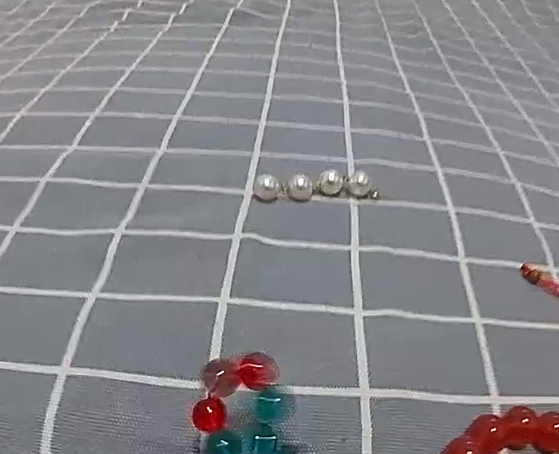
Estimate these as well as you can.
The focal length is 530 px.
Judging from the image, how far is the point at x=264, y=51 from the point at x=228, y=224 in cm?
23cm
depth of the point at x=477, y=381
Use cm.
17cm
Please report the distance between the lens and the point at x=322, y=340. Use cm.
18cm
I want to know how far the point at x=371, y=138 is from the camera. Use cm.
31cm
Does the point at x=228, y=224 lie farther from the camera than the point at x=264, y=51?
No
